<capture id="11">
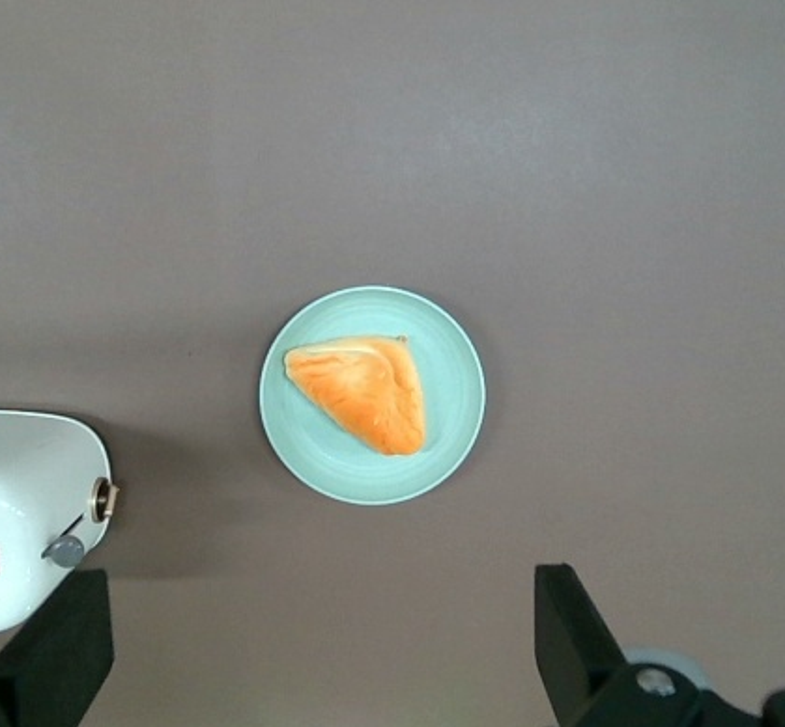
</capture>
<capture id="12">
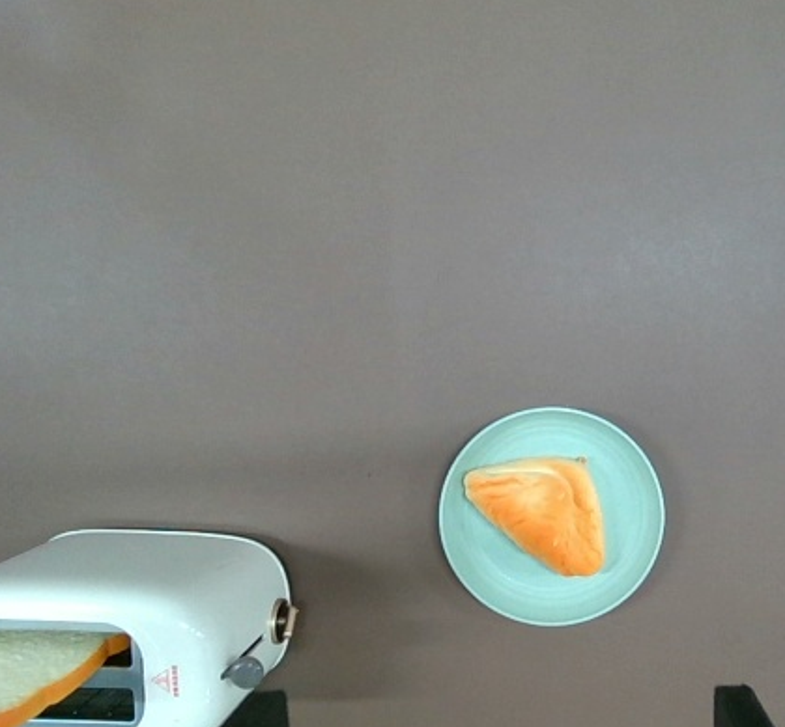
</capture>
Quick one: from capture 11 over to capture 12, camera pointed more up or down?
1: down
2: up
2: up

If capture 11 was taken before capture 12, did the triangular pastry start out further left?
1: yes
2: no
1: yes

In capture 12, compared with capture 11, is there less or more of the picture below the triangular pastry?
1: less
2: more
1: less

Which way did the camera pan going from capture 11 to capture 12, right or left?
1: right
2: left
2: left

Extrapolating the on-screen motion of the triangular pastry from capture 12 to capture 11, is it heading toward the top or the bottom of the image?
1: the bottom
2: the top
2: the top

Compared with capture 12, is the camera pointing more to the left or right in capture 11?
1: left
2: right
2: right

